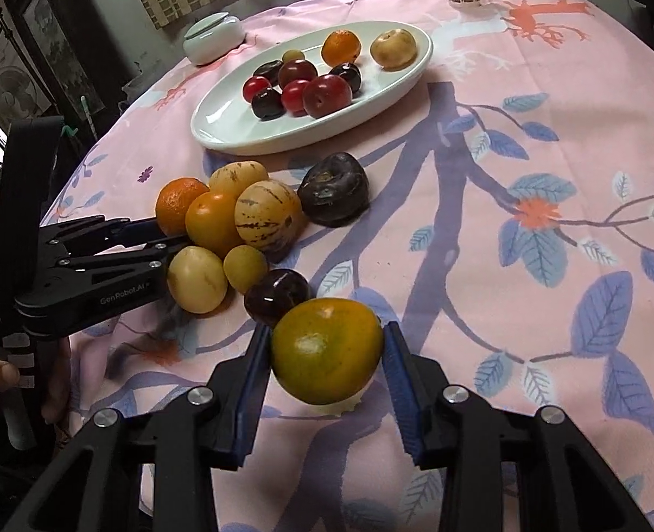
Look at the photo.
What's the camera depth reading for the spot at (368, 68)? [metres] about 0.299 m
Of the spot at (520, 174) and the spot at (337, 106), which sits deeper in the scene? the spot at (337, 106)
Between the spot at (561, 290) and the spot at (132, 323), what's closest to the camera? the spot at (561, 290)
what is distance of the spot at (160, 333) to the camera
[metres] about 0.195 m
